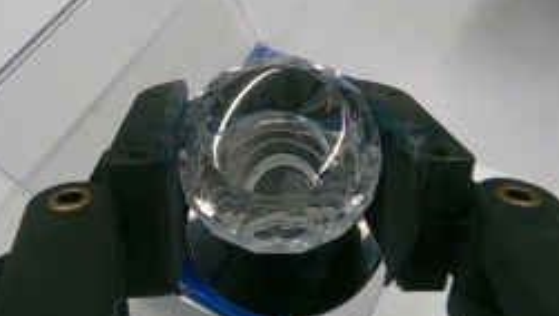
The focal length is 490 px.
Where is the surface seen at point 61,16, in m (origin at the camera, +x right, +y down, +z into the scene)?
(-0.083, -0.054, 0.177)

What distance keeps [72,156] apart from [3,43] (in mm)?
113

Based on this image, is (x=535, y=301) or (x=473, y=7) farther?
(x=473, y=7)

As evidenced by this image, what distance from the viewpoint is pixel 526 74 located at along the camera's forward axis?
26.3 cm

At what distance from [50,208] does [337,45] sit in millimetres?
232

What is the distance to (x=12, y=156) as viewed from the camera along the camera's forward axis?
17.3 centimetres

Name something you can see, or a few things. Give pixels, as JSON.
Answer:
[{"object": "faceted stamp", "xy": [279, 159]}]

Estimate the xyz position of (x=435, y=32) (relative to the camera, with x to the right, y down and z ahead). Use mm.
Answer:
(89, -72, 283)

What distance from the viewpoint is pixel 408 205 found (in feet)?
0.278

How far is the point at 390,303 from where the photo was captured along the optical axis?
205 millimetres

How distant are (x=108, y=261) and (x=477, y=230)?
5.6cm

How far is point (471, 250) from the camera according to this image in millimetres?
80

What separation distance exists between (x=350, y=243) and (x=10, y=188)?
0.205 metres

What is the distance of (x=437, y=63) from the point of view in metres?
0.271

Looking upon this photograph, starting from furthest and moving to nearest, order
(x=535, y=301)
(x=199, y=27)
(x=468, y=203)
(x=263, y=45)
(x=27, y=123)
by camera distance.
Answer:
1. (x=263, y=45)
2. (x=199, y=27)
3. (x=27, y=123)
4. (x=468, y=203)
5. (x=535, y=301)

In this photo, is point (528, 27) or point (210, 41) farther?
point (528, 27)

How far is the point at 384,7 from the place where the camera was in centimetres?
29.6

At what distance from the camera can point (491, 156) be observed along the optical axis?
0.783 ft
